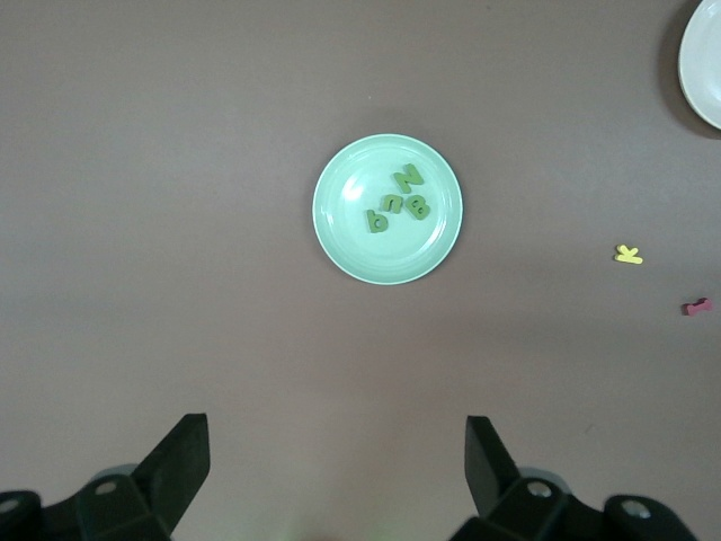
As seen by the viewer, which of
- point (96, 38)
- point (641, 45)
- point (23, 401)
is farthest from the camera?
point (23, 401)

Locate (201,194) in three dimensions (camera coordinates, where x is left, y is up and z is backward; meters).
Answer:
(0.232, 0.115, -0.619)

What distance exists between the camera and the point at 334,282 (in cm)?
62.7

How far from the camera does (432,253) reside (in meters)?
0.599

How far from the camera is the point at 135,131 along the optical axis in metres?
0.610

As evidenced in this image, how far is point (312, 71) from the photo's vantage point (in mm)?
584

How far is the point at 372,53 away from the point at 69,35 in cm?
41.7

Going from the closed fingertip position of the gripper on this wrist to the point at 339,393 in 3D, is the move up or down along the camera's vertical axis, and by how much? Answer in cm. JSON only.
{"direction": "down", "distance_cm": 11.5}

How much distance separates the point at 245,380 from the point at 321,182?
317mm

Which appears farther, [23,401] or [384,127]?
[23,401]

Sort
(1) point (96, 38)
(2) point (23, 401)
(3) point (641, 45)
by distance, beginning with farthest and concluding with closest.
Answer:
(2) point (23, 401)
(1) point (96, 38)
(3) point (641, 45)

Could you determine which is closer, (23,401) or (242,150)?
(242,150)

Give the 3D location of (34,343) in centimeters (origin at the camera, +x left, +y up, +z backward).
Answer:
(51.0, -10.5, -66.9)

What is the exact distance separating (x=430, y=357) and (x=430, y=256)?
151 millimetres

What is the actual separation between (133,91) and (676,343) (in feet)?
2.753

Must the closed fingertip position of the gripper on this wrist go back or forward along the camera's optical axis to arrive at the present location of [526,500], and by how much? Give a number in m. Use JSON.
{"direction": "back", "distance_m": 0.064}

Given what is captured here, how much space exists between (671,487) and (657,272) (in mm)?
328

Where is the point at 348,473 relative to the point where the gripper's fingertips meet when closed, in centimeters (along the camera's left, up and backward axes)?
(1.4, -24.4, -50.8)

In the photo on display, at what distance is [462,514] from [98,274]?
66.3cm

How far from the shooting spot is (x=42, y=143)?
620 mm

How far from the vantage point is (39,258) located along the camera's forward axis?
0.648 metres

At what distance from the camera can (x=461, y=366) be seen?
2.084 ft

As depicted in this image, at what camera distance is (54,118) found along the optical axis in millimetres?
614

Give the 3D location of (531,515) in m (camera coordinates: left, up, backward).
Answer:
(-0.036, -0.052, -0.094)

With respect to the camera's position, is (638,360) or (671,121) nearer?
(671,121)

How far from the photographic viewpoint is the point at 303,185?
609mm

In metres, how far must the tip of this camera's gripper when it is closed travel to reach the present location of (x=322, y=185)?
0.464
